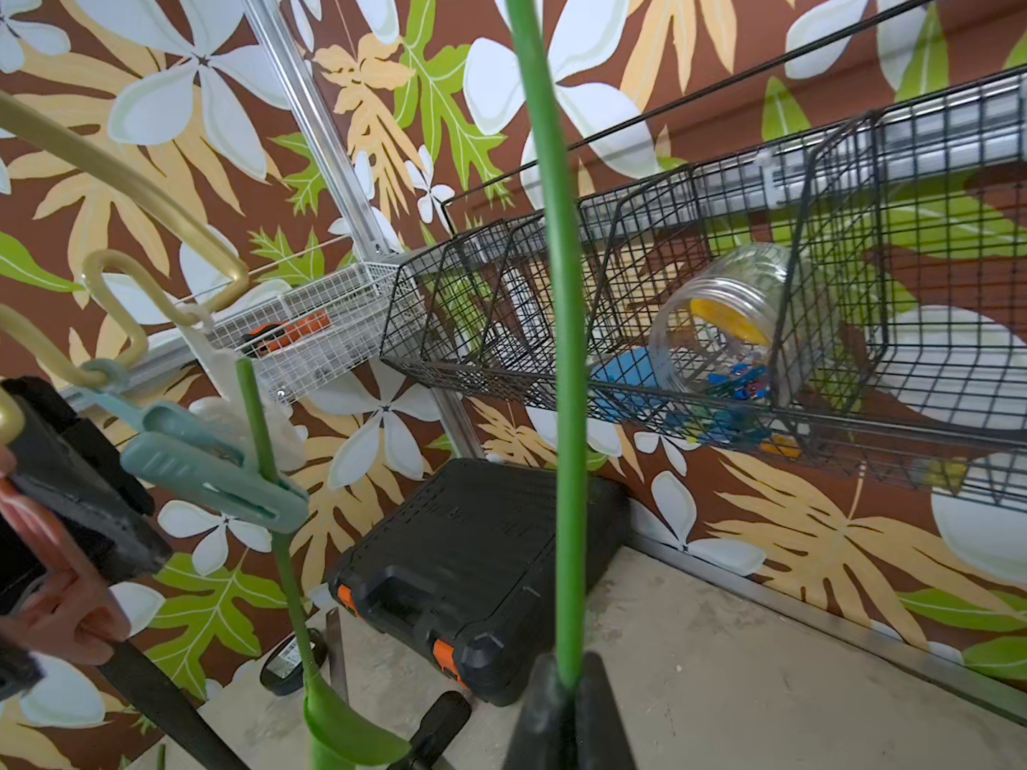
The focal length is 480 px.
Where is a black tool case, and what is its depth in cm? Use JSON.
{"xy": [445, 578], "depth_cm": 57.6}
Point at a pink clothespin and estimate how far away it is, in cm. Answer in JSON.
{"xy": [67, 623], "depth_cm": 15.7}
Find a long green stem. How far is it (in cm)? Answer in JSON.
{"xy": [560, 204], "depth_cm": 7.1}
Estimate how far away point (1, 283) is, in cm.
53.1
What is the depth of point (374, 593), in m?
0.623
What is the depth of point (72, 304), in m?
0.570
